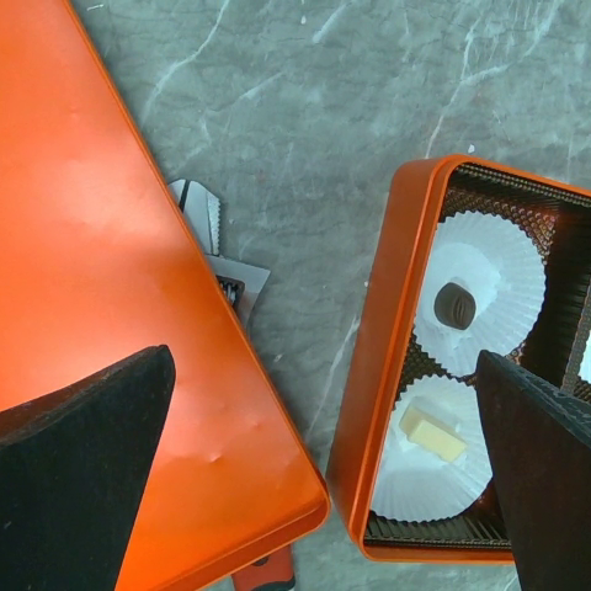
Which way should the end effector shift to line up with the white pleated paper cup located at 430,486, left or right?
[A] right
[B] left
A
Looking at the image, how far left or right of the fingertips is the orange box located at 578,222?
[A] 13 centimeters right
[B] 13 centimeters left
A
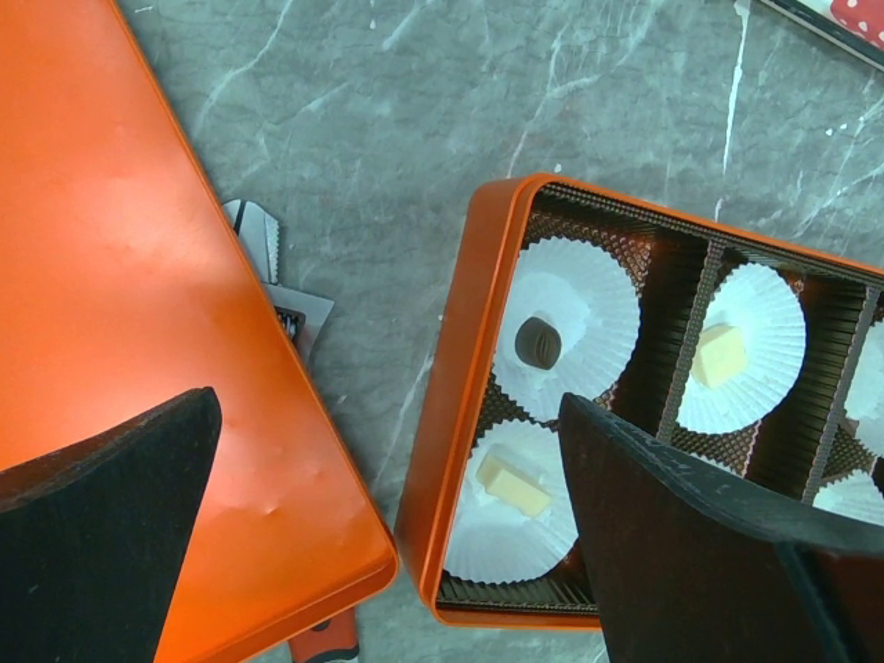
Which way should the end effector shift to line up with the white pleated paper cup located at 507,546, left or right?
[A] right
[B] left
A
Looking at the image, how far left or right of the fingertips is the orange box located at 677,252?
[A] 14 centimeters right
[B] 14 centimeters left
A
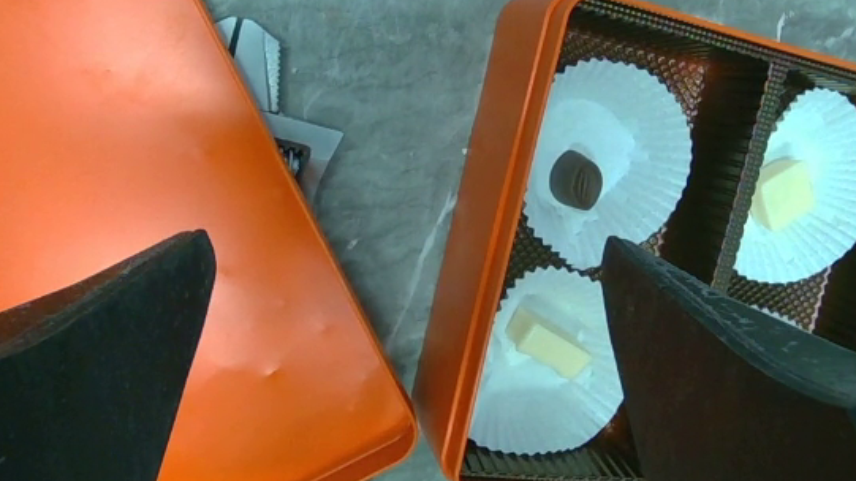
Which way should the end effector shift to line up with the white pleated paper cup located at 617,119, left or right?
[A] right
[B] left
A
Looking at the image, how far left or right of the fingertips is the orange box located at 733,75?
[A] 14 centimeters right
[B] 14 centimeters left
A
